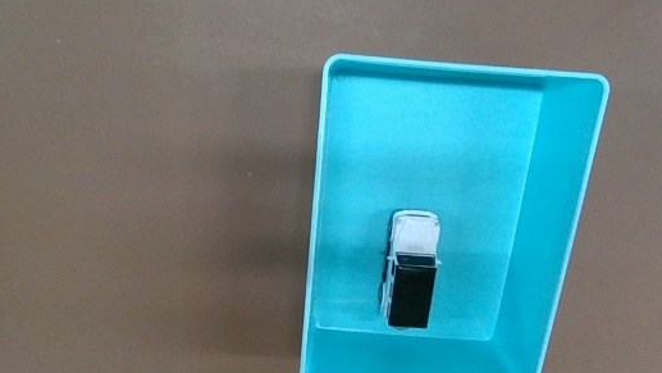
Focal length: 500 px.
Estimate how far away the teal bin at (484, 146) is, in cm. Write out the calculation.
Physical size ≈ 25.6 cm
Opposite edges: (313, 218), (572, 238)
Size in pixels = √((572 - 313)² + (238 - 218)²) = 260 px
Depth = focal length · physical size / size in pixels = 500 · 25.6 / 260 = 49.2 cm
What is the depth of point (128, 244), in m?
0.566
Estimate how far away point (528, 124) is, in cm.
51.7
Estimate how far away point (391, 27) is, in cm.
49.3
